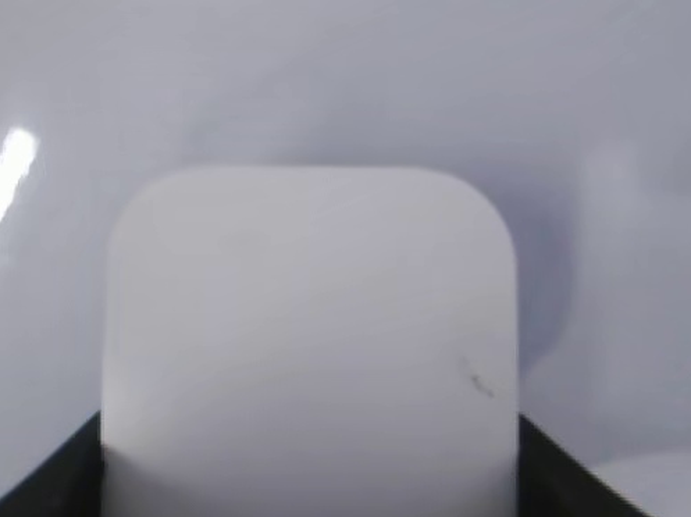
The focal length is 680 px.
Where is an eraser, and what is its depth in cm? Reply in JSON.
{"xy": [309, 320], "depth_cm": 9.9}
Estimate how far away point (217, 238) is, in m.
0.100
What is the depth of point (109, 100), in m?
0.139
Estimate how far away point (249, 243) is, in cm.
10.0
